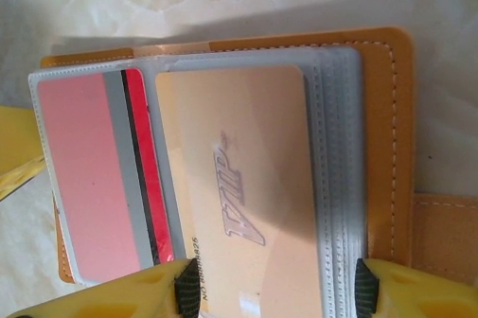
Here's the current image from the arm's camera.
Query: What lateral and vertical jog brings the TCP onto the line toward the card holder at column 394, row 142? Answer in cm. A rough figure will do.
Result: Roughly 3 cm right and 3 cm up.
